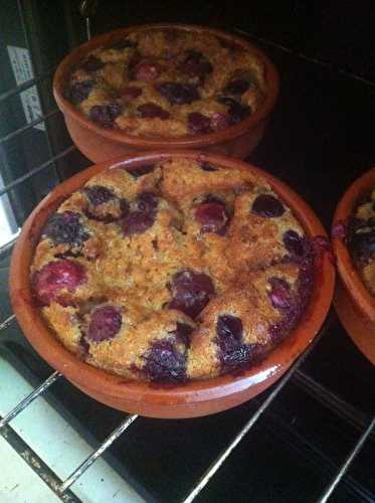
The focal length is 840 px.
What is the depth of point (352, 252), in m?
0.431
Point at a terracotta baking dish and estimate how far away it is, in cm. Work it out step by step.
Location: (152, 392)
Edge pixels: (13, 302), (315, 332)
Size in pixels = sqrt((315 - 13)^2 + (332 - 302)^2) = 303 px
Real size: about 14.2 cm
Distance = focal length * real size / size in pixels = 840 * 14.2 / 303 = 39.4 cm
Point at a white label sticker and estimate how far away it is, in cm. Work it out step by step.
Location: (23, 76)
Edge pixels: (15, 46), (38, 129)
Size in pixels = sqrt((38 - 15)^2 + (129 - 46)^2) = 86 px
Real size: about 5.7 cm
Distance = focal length * real size / size in pixels = 840 * 5.7 / 86 = 55.7 cm
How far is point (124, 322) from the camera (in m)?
0.403
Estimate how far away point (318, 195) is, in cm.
55.7
